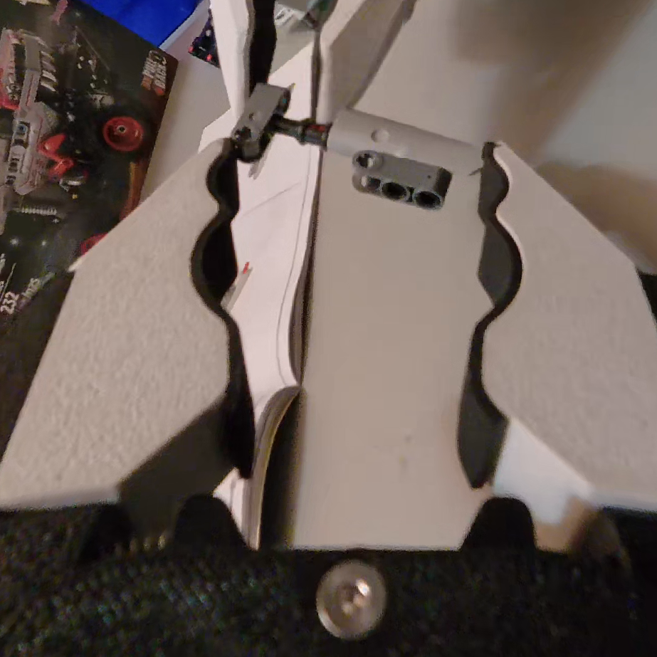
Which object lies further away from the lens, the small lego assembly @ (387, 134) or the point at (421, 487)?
the point at (421, 487)
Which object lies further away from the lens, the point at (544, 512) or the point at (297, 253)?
the point at (297, 253)
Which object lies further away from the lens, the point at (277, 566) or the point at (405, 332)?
the point at (405, 332)
